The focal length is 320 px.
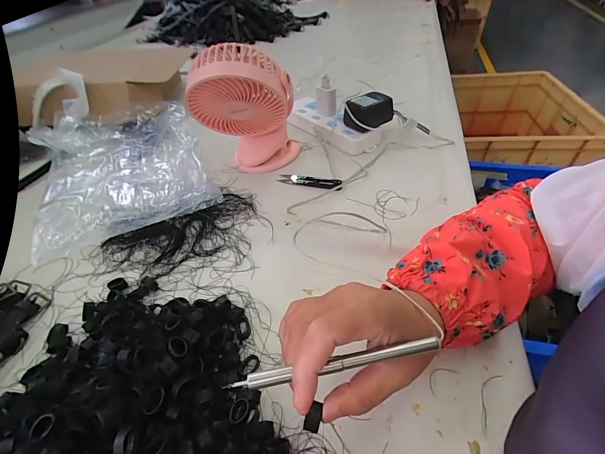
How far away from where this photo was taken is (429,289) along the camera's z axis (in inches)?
9.94

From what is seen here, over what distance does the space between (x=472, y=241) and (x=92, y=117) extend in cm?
66.6

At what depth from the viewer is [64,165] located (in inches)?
20.02

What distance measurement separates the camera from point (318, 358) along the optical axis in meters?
0.184

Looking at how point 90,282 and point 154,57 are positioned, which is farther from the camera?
point 154,57

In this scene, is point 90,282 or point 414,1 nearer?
point 90,282

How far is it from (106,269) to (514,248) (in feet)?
1.455

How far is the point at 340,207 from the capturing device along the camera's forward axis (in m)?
0.440

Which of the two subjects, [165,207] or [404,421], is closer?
[404,421]

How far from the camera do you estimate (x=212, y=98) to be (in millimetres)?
412

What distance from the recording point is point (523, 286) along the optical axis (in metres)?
0.266

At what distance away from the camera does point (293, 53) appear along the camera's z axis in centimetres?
106.2

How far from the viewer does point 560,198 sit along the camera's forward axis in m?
0.289

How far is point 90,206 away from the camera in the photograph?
1.391 feet

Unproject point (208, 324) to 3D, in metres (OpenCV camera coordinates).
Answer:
(-0.088, 0.092, 0.299)

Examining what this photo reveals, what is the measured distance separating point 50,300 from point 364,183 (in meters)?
0.424

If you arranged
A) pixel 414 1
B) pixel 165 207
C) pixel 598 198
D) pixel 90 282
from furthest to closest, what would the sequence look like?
1. pixel 414 1
2. pixel 165 207
3. pixel 90 282
4. pixel 598 198

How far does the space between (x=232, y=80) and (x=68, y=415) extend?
36.0 centimetres

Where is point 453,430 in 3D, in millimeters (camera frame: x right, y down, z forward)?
(121, 163, 254)

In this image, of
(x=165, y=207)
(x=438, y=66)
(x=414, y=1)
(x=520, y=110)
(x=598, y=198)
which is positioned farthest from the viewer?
(x=520, y=110)

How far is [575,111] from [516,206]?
1.332 meters

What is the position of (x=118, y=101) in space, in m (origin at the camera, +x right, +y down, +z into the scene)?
(-0.345, -0.235, 0.594)

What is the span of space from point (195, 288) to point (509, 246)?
1.058 ft
